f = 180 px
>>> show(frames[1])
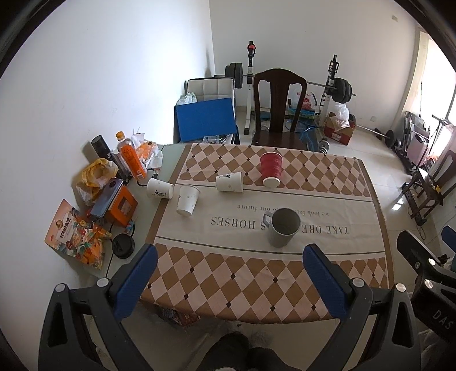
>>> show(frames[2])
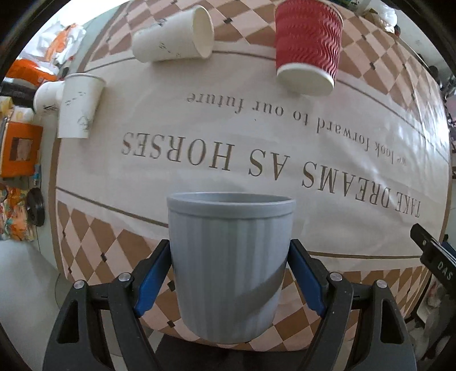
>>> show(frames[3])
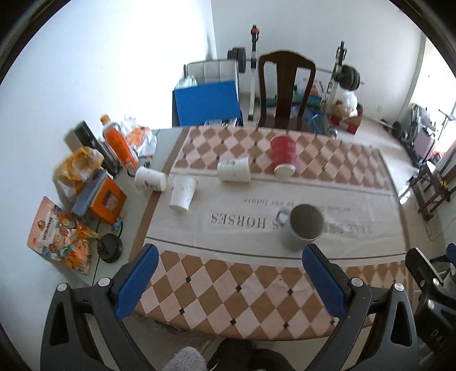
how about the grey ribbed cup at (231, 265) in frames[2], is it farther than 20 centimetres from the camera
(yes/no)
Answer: no
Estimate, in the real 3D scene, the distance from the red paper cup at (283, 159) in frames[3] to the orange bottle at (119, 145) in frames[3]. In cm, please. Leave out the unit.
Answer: 53.0
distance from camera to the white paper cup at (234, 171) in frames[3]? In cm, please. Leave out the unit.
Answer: 48.1
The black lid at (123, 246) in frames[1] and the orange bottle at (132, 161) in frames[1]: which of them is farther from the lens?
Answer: orange bottle
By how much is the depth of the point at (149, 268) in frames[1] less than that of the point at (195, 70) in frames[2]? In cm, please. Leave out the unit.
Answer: 8.3
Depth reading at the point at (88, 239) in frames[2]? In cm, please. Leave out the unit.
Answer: 20.8
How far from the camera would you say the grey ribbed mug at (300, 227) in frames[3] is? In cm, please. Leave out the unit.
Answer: 38.8
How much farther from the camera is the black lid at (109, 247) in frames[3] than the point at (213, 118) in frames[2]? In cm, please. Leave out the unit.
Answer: 22.4
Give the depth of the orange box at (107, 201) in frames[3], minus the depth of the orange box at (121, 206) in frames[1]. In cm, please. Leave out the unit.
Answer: -10.6
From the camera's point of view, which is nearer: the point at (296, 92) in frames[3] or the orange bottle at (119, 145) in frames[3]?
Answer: orange bottle at (119, 145) in frames[3]
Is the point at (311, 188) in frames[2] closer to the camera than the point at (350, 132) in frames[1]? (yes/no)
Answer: yes
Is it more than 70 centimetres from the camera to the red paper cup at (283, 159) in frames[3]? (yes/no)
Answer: no
